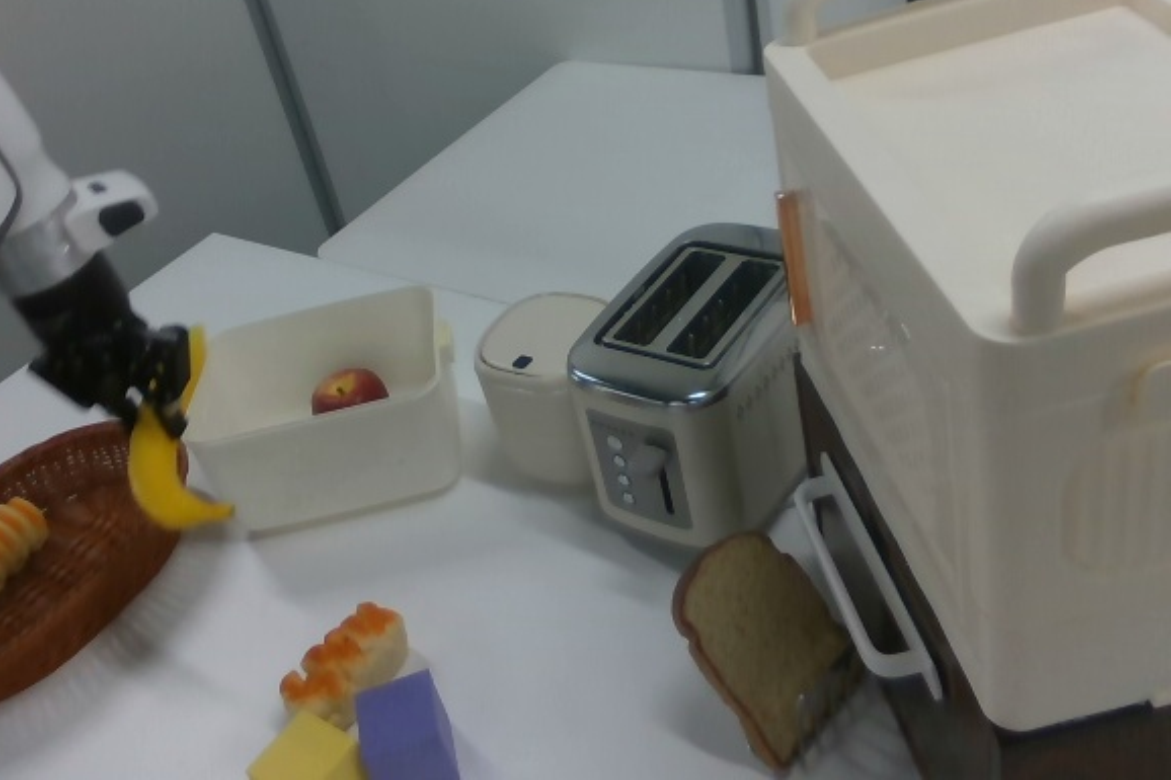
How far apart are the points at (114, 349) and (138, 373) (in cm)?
3.6
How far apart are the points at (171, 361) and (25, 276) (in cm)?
12.8
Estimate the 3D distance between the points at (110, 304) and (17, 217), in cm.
10.2
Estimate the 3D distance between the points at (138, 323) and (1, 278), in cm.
11.1
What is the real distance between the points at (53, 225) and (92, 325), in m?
0.085
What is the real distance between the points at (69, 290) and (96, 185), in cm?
8.2
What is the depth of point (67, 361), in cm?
96.3
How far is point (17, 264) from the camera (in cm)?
86.3
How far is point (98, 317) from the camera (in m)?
0.912
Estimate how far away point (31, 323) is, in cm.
91.0
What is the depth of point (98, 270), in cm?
91.0
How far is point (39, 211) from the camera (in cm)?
85.7
